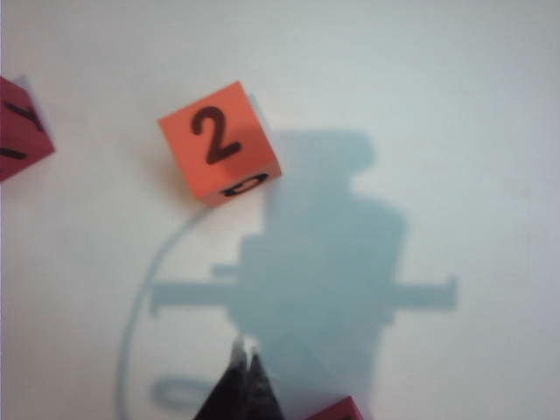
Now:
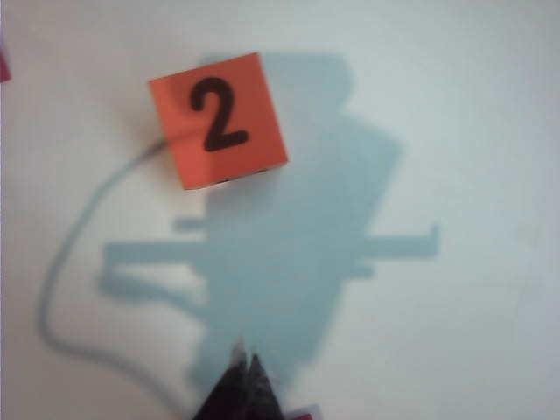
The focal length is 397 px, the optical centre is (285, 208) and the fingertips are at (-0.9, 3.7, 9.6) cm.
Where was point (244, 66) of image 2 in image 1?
[230, 93]
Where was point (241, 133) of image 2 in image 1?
[234, 144]
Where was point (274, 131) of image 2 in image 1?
[261, 138]
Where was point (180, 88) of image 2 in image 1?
[183, 120]
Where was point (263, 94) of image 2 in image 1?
[248, 111]
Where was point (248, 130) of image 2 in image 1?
[240, 141]
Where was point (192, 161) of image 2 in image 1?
[199, 174]
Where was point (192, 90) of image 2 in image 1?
[192, 120]
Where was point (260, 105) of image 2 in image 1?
[246, 119]
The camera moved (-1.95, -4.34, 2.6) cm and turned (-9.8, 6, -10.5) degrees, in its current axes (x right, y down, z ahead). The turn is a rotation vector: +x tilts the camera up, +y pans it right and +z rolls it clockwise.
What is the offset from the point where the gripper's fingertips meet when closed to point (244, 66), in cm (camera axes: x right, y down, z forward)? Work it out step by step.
In image 1: (230, 93)
Lens distortion: small
With the camera's turn undone = (230, 93) rotated by (9.8, -6, 10.5) degrees = (212, -1)
Disparity in y = -1 − 66 = -67 px
Pixels from centre = -1 − 208 = -209 px
Depth = (focal length × move down − pixels from centre × move ahead) ÷ disparity = (397 × (-4.34) − (-209) × 2.6) ÷ (-67) = (-1722.98 − (-543.4)) ÷ (-67) = -1179.58 ÷ (-67) = 17.6 cm
Right of the camera = (x − centre x) × depth ÷ focal length = (244 − 285) × 17.6 ÷ 397 = -1.8 cm
Down from the camera = (y − centre y) × depth ÷ focal length = (66 − 208) × 17.6 ÷ 397 = -6.3 cm
Offset = (right, down, depth) − fingertips = (-1.8, -6.3, 17.6) − (-0.9, 3.7, 9.6) = (-0.9, -10.0, 8.0) cm
Between the fingers? no
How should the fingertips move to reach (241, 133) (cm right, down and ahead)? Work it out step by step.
In image 1: (234, 144)
Lens distortion: small
With the camera's turn undone = (234, 144) rotated by (9.8, -6, 10.5) degrees = (208, 57)
Disparity in y = 57 − 133 = -76 px
Pixels from centre = 57 − 208 = -151 px
Depth = (focal length × move down − pixels from centre × move ahead) ÷ disparity = (397 × (-4.34) − (-151) × 2.6) ÷ (-76) = (-1722.98 − (-392.6)) ÷ (-76) = -1330.38 ÷ (-76) = 17.5 cm
Right of the camera = (x − centre x) × depth ÷ focal length = (241 − 285) × 17.5 ÷ 397 = -1.9 cm
Down from the camera = (y − centre y) × depth ÷ focal length = (133 − 208) × 17.5 ÷ 397 = -3.3 cm
Offset = (right, down, depth) − fingertips = (-1.9, -3.3, 17.5) − (-0.9, 3.7, 9.6) = (-1.0, -7.0, 7.9) cm
Between the fingers? no
